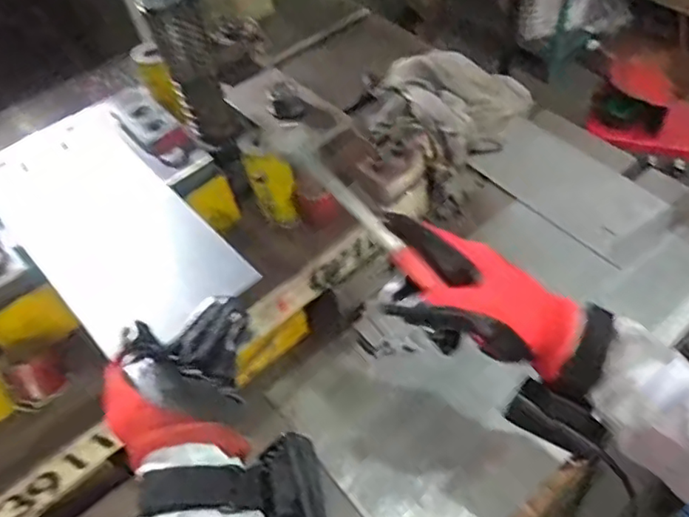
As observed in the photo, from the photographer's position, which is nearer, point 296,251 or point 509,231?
point 296,251

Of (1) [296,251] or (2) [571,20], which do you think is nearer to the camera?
(1) [296,251]

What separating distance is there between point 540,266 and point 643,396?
34.5 centimetres

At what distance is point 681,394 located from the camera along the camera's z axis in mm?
355

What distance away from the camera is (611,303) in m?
0.658

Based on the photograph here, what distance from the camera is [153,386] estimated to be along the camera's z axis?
14.81 inches

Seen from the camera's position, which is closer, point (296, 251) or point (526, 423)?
point (526, 423)

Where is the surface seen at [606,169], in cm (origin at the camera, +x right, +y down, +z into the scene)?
(36.1, -12.2, 78.0)

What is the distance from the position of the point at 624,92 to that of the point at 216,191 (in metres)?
0.917

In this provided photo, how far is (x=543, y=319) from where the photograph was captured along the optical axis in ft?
1.282

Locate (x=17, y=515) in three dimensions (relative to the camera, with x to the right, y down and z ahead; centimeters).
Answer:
(-26.2, 20.8, 49.7)

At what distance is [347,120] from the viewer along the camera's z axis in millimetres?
667

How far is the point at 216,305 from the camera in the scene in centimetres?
43.4

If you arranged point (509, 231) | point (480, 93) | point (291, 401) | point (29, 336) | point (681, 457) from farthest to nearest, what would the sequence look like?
point (480, 93), point (509, 231), point (291, 401), point (29, 336), point (681, 457)

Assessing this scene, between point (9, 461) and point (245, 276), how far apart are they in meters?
0.256

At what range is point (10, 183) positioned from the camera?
0.563 metres

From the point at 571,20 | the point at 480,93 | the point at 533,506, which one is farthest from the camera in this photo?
the point at 571,20

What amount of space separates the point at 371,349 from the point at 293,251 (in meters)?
0.153

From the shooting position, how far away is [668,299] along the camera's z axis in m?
0.645

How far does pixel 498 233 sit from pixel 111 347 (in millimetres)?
471

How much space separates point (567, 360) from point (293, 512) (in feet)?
0.661

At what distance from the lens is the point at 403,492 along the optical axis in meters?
0.562

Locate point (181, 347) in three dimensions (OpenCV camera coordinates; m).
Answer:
(-0.115, 0.063, 0.430)
